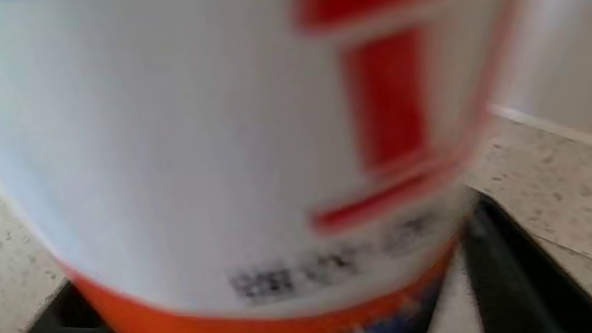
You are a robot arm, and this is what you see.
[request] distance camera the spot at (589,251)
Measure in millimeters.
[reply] 212mm
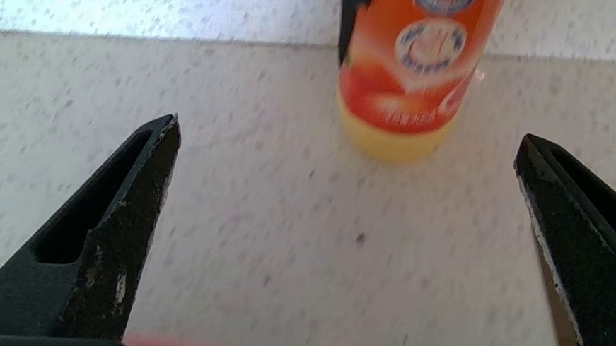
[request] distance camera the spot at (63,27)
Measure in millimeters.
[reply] 257mm
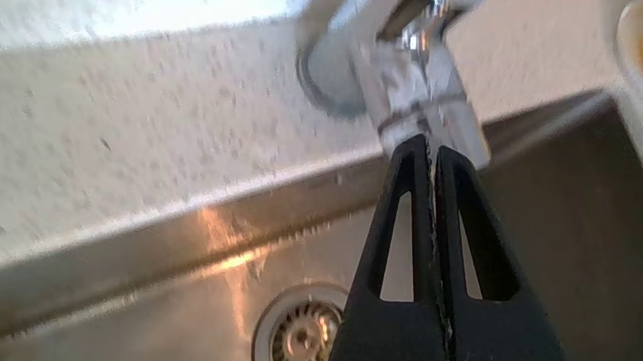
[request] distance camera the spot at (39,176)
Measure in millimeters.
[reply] 237mm
